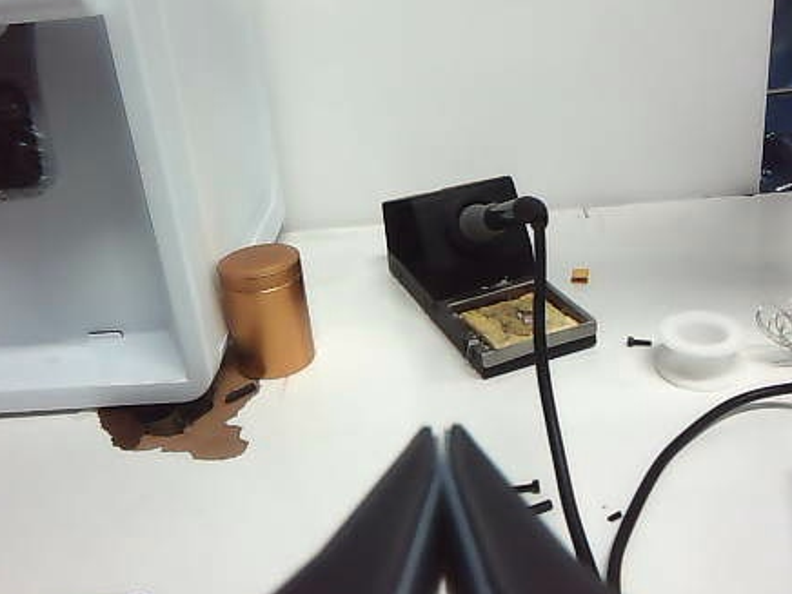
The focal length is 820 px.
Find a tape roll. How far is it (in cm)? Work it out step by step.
Location: (696, 351)
Edge pixels: (689, 388), (704, 311)
Size in pixels = sqrt((704 - 689)^2 + (388 - 311)^2) = 78 px
Real size: about 4.4 cm
Distance from the camera = focal length * real size / size in pixels = 820 * 4.4 / 78 = 46.3 cm
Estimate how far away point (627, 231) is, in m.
0.617
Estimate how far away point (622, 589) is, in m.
0.321
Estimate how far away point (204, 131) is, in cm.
46.1
